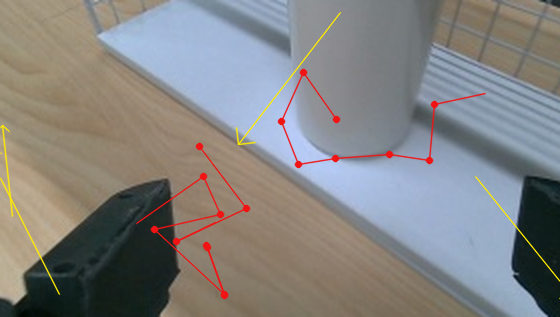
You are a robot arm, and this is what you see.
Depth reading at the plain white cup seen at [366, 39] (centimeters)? 17.7 centimetres
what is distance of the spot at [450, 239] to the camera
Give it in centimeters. 20.0 centimetres
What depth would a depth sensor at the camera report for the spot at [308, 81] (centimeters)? 21.2 centimetres
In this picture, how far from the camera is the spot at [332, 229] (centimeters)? 22.7 centimetres
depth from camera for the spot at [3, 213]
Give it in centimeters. 24.6 centimetres
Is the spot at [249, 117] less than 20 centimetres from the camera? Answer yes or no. no
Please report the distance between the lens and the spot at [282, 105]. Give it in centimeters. 27.0 centimetres
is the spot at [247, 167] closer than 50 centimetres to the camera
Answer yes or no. yes
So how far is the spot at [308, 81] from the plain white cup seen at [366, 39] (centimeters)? 4.3 centimetres
